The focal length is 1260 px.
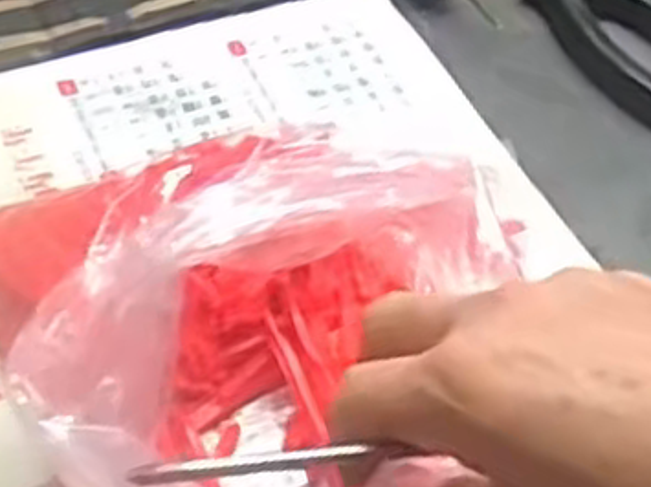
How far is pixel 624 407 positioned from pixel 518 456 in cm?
2.7

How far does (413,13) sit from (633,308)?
10.14 inches

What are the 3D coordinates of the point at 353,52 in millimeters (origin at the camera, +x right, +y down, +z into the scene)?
(11, -78, 510)

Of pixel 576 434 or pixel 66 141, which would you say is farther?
pixel 66 141

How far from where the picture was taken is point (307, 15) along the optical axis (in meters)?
0.522

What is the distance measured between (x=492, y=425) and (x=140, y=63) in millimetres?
261

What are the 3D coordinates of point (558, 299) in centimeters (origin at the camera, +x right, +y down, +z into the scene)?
(5.6, 1.3, 30.6)

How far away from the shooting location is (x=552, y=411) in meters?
0.282

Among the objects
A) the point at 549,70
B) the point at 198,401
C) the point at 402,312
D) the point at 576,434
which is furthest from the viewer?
the point at 549,70

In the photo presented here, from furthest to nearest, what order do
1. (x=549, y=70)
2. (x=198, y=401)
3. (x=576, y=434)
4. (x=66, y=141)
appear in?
(x=549, y=70)
(x=66, y=141)
(x=198, y=401)
(x=576, y=434)

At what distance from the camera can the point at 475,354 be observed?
295 mm

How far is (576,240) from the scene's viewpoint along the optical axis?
1.472 ft

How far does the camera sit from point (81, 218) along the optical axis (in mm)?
402

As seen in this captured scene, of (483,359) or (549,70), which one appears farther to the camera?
(549,70)

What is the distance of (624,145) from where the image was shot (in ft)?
1.636

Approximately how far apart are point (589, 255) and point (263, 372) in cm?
12.9

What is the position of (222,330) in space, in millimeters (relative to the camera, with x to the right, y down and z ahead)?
(-31, 26, 386)

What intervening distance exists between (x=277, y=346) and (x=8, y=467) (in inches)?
3.45

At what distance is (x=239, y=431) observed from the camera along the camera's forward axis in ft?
1.276

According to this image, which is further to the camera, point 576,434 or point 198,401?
point 198,401

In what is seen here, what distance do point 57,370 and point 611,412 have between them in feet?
0.490

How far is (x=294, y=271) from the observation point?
404 millimetres

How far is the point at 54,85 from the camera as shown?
0.481m
